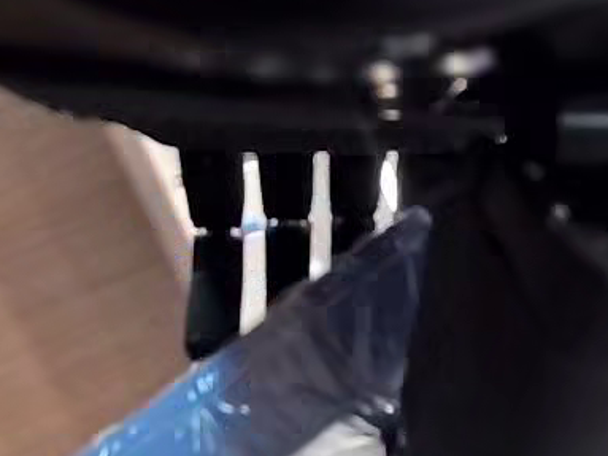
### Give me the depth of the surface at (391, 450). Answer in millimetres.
80

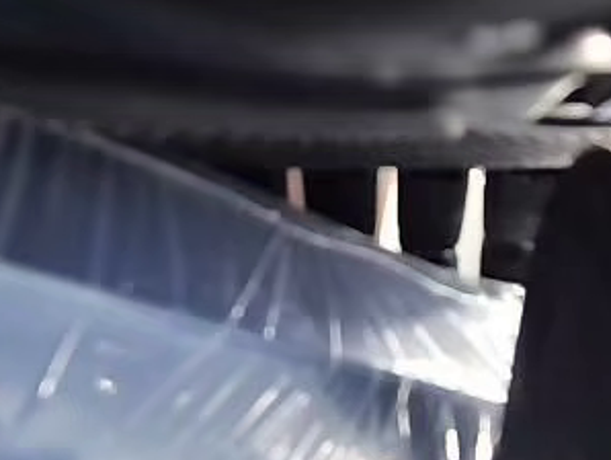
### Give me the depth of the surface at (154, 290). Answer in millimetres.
83

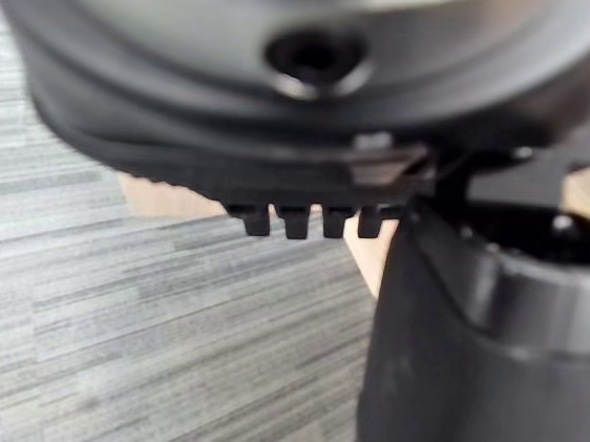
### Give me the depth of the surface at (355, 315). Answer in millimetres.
631

